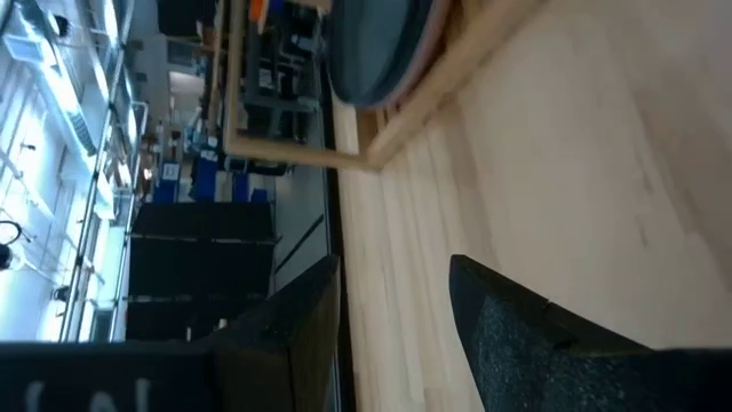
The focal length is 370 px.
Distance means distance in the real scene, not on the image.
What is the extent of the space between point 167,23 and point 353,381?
15.079ft

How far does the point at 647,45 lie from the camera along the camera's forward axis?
0.176 metres

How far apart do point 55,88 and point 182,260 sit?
228.6 centimetres

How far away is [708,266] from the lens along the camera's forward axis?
0.148 metres

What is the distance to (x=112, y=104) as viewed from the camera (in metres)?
3.949

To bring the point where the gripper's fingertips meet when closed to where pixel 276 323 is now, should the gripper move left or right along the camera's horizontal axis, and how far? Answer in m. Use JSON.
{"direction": "left", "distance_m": 0.026}

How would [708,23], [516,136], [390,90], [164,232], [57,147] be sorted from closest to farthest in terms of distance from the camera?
1. [708,23]
2. [516,136]
3. [390,90]
4. [164,232]
5. [57,147]

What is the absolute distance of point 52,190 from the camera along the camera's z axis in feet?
12.160

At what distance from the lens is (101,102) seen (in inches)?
156.93

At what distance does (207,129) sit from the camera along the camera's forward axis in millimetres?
3827

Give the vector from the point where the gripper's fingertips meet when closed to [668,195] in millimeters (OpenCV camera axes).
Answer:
(123, -26, 53)

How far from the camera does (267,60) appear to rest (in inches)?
158.15

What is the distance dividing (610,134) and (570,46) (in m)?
0.063

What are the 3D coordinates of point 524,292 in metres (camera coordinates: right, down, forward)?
(0.033, 0.018, 0.079)

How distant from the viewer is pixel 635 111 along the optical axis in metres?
0.179

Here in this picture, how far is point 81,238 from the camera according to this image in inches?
149.00

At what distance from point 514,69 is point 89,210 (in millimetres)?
4686

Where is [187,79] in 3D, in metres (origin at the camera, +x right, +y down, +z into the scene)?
(-2.068, -1.481, 4.180)

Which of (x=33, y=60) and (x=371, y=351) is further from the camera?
(x=33, y=60)

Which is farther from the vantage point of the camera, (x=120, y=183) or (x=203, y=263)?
(x=120, y=183)

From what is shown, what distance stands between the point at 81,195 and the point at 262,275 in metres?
2.178

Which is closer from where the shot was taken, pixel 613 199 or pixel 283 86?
pixel 613 199

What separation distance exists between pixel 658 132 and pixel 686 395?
0.175 m

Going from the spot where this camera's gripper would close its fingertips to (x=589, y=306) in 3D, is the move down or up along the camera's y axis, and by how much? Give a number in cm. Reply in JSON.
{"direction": "down", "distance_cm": 3.1}

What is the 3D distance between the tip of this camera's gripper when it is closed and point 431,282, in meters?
0.220

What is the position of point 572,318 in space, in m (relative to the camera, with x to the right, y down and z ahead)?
(0.037, 0.020, 0.067)

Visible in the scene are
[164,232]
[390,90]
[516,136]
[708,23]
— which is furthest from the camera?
[164,232]
